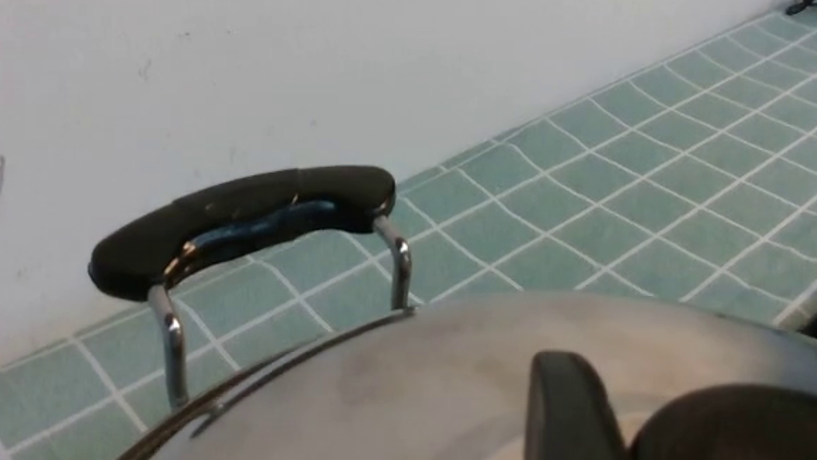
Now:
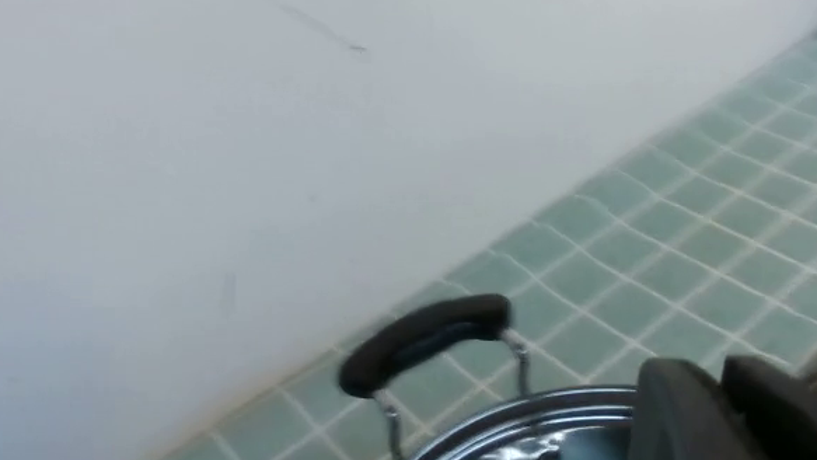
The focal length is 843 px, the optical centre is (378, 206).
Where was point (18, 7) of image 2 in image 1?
out of view
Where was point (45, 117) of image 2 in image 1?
out of view
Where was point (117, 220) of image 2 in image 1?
out of view
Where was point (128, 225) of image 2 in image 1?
out of view
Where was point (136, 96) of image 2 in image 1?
out of view
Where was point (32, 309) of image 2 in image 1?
out of view
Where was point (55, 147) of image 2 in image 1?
out of view
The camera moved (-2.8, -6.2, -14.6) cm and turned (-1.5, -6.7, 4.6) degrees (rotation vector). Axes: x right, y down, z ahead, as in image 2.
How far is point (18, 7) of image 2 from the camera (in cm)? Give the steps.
Same point in image 1: out of view, so can't triangulate
Depth ≈ 37.5 cm
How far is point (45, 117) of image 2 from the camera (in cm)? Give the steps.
Same point in image 1: out of view, so can't triangulate
Depth ≈ 40.2 cm
